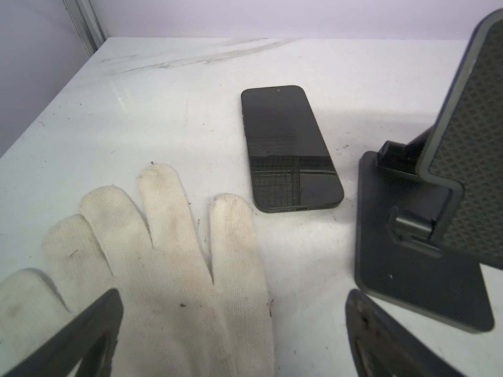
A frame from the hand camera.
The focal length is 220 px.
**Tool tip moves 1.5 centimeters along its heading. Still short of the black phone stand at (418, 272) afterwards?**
yes

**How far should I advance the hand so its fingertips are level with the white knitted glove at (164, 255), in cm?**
The white knitted glove at (164, 255): 4.7 centimeters.

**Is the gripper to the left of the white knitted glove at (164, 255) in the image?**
no

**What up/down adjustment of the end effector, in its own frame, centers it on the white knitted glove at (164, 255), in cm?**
Shift 2.3 centimeters down.

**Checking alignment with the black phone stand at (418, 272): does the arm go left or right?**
Right, that's it.

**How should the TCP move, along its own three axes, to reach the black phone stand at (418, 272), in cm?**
Shift 11.3 centimeters right, 2.4 centimeters down and 3.6 centimeters forward.

